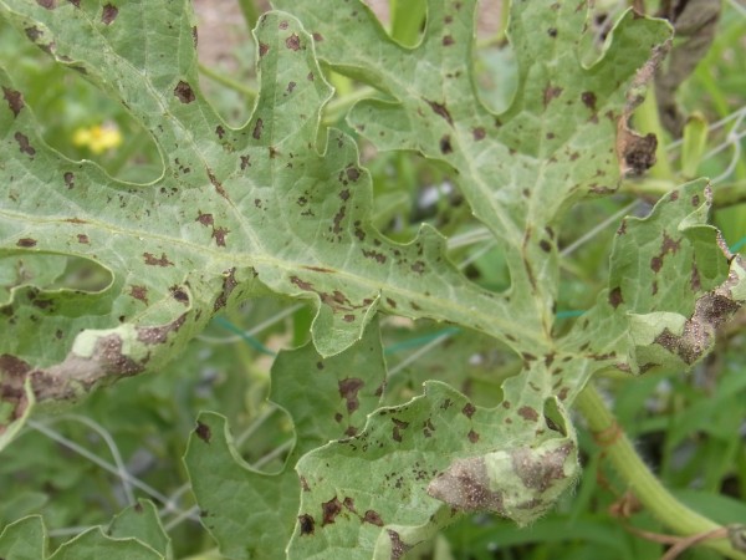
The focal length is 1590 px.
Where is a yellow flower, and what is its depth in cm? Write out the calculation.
Location: (98, 137)
Endpoints: (72, 140), (121, 136)
Apparent size = sqrt((121 - 72)^2 + (140 - 136)^2) = 49 px
True size ≈ 2.2 cm
Depth = focal length * true size / apparent size = 1590 * 2.2 / 49 = 71.4 cm
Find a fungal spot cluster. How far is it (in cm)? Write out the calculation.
Location: (335, 513)
Endpoints: (299, 518), (377, 512)
Apparent size = sqrt((377 - 299)^2 + (518 - 512)^2) = 78 px
True size ≈ 1.7 cm
Depth = focal length * true size / apparent size = 1590 * 1.7 / 78 = 34.7 cm
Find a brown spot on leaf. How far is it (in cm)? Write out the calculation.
Location: (701, 324)
Endpoints: (674, 354), (736, 278)
Apparent size = sqrt((736 - 674)^2 + (354 - 278)^2) = 98 px
True size ≈ 2.1 cm
Depth = focal length * true size / apparent size = 1590 * 2.1 / 98 = 34.1 cm
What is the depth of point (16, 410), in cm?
32.8
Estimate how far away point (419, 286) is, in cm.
39.6
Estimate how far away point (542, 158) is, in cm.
40.3
